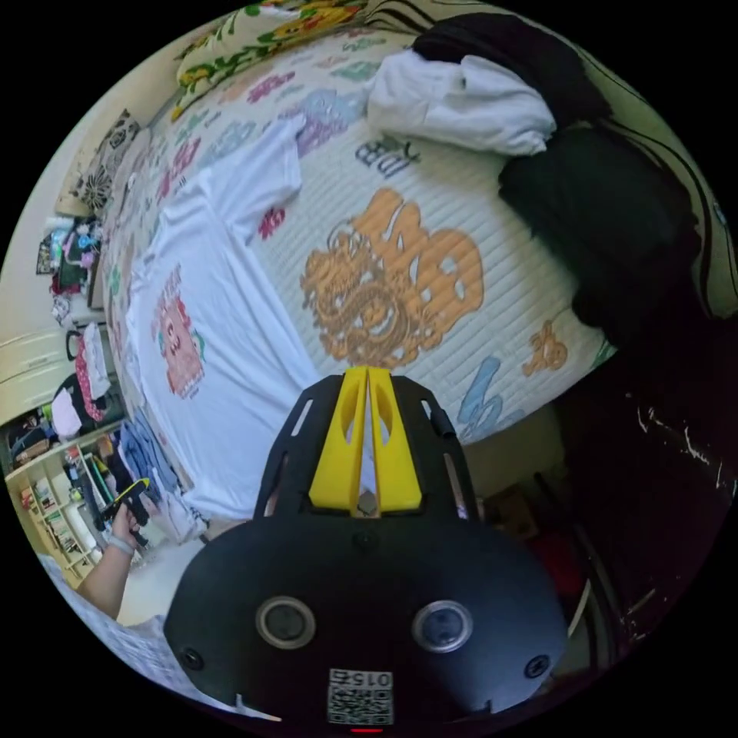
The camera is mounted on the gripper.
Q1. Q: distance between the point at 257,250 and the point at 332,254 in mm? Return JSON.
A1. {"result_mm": 132}

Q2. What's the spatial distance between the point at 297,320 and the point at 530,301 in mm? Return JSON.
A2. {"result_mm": 296}

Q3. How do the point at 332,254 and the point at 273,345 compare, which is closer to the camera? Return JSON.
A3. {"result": "point at 332,254"}

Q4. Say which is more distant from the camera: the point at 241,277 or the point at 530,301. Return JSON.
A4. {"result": "point at 241,277"}

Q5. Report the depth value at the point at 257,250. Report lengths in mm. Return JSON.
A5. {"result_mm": 269}

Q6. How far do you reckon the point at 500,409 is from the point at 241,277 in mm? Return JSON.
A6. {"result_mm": 421}

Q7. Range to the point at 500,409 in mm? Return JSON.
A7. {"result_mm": 247}

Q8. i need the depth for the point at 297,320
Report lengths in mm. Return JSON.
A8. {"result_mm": 277}

